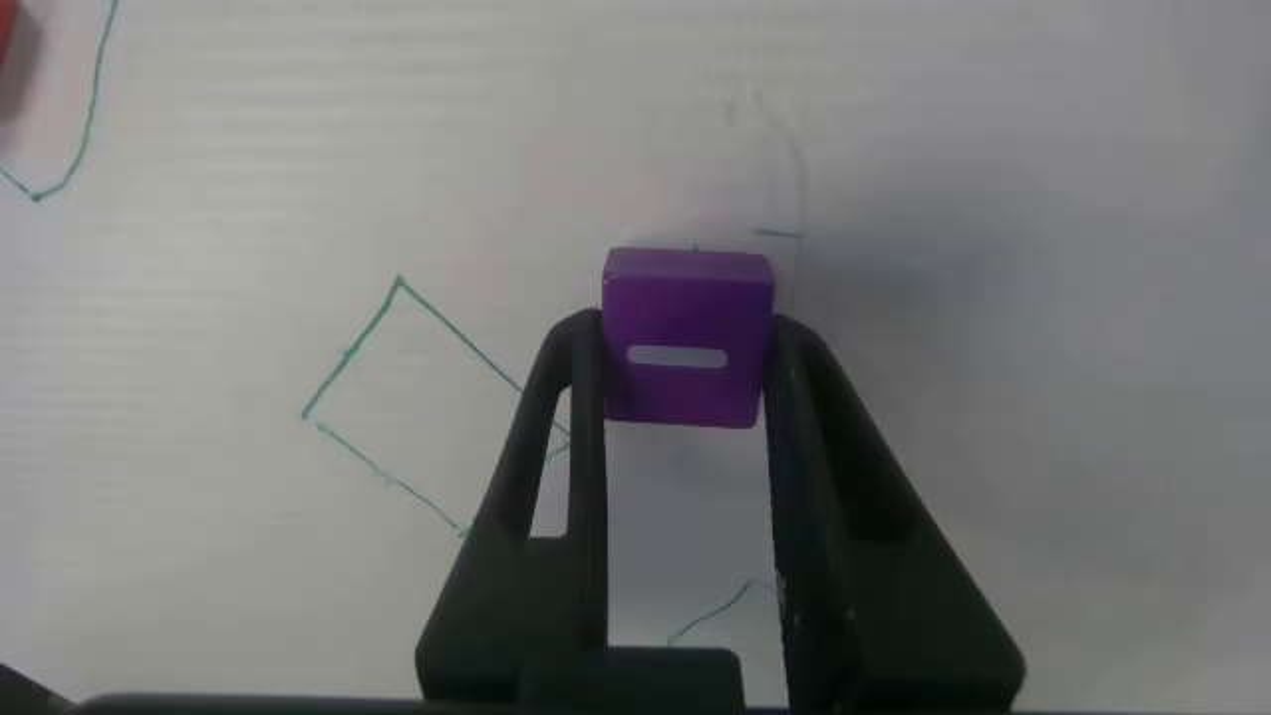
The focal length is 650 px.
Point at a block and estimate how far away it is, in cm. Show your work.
Location: (686, 308)
Opposite edges: (681, 423), (690, 250)
Apparent size = sqrt((690 - 681)^2 + (423 - 250)^2) = 173 px
True size ≈ 3.2 cm
Depth = focal length * true size / apparent size = 650 * 3.2 / 173 = 12.0 cm
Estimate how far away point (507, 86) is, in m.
0.114
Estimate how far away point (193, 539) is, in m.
0.171
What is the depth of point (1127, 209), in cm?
11.5
